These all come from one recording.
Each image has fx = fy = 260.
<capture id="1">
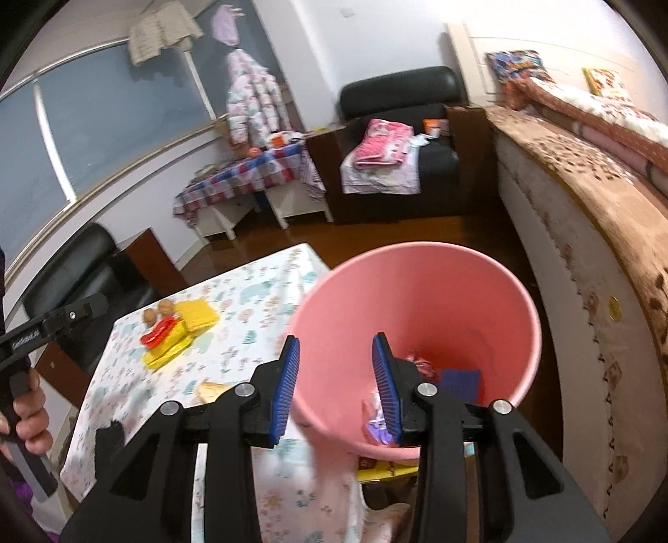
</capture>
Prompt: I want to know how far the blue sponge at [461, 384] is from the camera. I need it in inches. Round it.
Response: 11 inches

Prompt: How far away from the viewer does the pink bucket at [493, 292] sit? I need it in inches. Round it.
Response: 9 inches

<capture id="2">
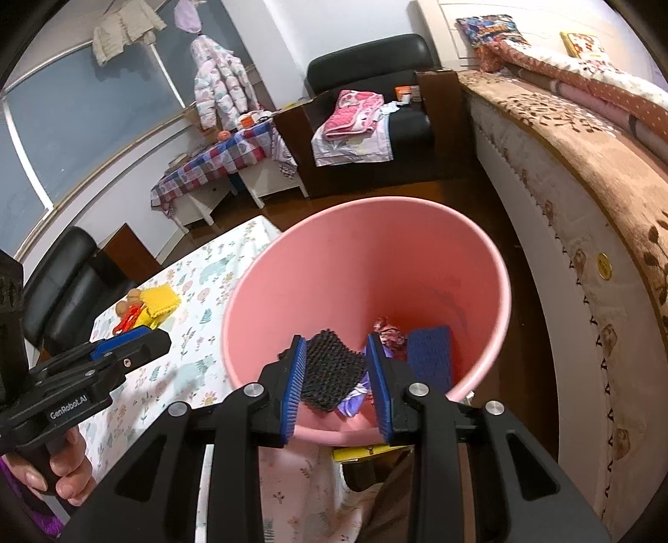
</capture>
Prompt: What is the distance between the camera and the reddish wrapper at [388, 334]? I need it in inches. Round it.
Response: 12 inches

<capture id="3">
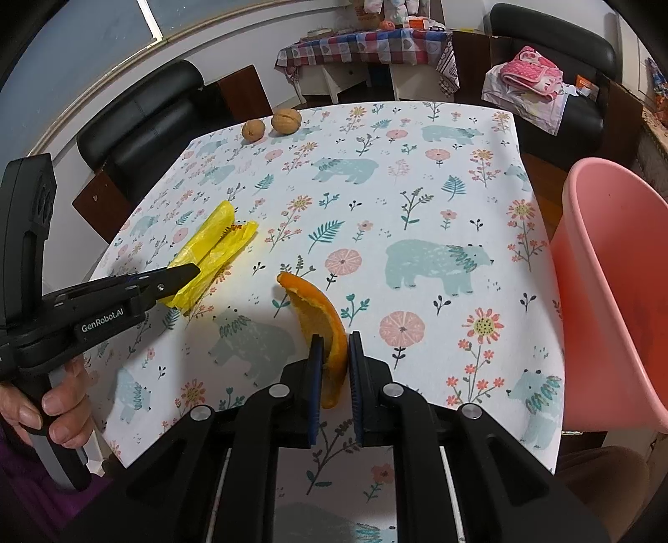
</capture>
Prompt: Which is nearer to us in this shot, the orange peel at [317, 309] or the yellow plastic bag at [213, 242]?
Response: the orange peel

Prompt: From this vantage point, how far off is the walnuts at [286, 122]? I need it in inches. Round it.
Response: 11 inches

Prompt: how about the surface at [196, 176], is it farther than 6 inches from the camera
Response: yep

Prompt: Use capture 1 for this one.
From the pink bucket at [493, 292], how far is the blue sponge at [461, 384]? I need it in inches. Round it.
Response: 5 inches

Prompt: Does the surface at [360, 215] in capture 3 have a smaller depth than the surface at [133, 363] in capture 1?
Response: yep

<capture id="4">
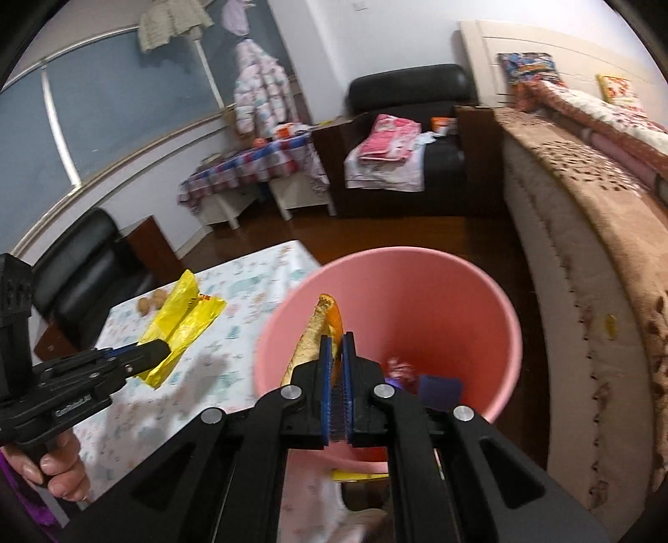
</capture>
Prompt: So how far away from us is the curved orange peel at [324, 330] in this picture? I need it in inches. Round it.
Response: 5 inches

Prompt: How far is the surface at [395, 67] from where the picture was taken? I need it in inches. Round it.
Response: 50 inches

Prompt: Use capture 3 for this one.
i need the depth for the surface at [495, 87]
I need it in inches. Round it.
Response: 28 inches

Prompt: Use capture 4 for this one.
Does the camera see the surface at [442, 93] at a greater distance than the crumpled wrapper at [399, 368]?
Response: yep

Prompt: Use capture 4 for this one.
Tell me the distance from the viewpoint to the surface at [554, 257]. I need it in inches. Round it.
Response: 18 inches

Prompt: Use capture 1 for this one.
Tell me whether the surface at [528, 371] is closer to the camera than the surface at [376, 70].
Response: yep

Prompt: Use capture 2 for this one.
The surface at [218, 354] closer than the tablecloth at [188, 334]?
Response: yep

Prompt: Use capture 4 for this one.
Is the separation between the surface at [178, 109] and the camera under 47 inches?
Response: nope

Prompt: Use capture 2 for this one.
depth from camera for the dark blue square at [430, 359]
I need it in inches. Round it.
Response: 11 inches

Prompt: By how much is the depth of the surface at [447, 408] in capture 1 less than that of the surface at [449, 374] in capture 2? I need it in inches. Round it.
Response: 8 inches

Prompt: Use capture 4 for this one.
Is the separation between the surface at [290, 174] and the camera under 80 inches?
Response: yep

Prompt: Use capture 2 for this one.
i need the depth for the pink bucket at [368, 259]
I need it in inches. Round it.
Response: 12 inches

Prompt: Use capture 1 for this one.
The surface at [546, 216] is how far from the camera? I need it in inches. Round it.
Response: 20 inches

